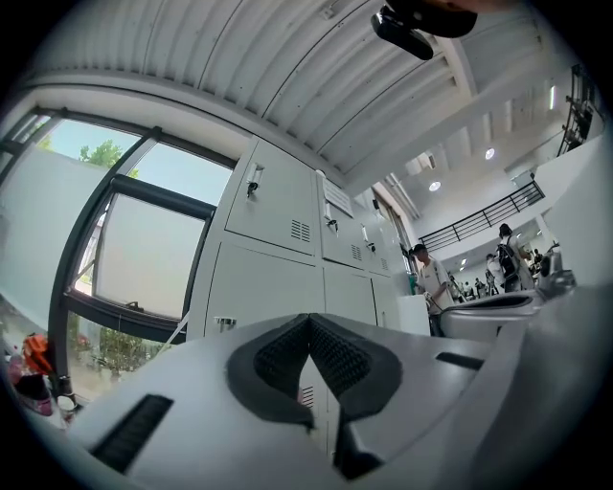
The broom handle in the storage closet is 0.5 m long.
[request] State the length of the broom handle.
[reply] 0.5 m
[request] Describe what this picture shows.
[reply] A wide-angle view past a gripper with black fingers shows pale metal cabinets beside a large dark-framed window, with people and a railed upper level on the right of a bright white room.
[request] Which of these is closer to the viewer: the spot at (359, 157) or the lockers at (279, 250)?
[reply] lockers at (279, 250)
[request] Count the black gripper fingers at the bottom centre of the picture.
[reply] There are two black gripper fingers.
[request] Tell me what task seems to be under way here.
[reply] The gripper may be about to open or close one of the cabinet doors in front of it, though it isn't touching anything yet.
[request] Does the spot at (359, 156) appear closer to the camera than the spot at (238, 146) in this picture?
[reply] No.
